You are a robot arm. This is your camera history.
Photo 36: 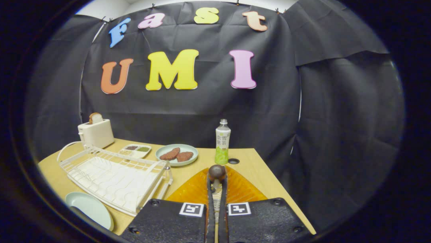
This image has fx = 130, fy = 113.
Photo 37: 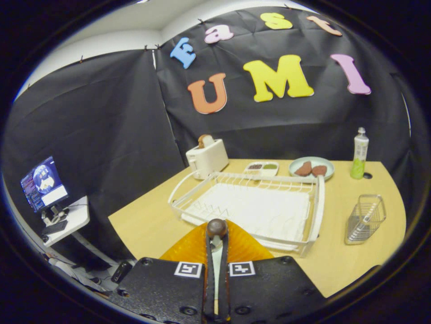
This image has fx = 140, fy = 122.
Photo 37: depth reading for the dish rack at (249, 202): 17 inches
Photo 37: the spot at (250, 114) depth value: 32 inches
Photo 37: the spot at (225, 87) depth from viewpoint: 32 inches
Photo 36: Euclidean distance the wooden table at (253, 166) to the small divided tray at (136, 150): 22 inches
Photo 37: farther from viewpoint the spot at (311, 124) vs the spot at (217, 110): the spot at (217, 110)
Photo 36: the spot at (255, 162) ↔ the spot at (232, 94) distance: 19 inches
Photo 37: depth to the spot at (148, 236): 14 inches
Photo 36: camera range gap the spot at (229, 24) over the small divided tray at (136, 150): 6 inches
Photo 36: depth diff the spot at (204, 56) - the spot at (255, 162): 9 inches
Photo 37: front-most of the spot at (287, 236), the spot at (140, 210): the spot at (287, 236)
